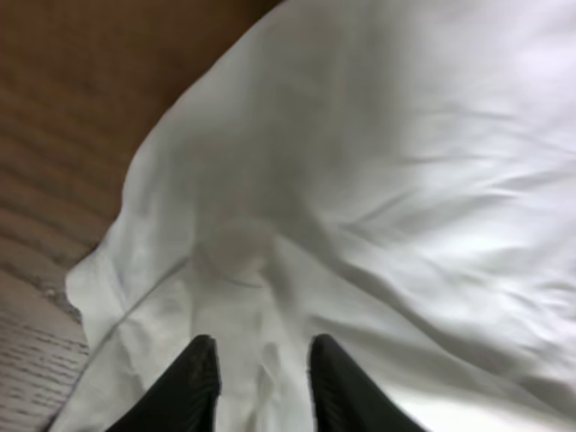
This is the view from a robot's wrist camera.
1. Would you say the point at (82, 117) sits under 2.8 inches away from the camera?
No
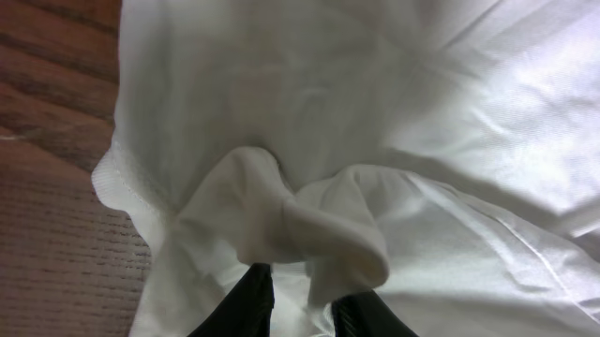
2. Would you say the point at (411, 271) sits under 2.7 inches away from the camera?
No
